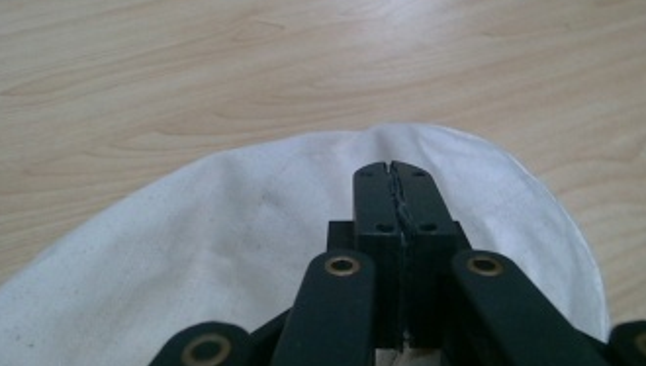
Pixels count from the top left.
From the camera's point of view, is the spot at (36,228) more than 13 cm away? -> Yes
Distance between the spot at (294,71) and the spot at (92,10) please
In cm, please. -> It's about 13.1 cm.
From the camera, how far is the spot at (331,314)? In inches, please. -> I'd say 2.4 in.
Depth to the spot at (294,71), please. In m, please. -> I'd estimate 0.239 m.
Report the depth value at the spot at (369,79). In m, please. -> About 0.237 m.
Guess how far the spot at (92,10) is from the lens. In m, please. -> Roughly 0.260 m.
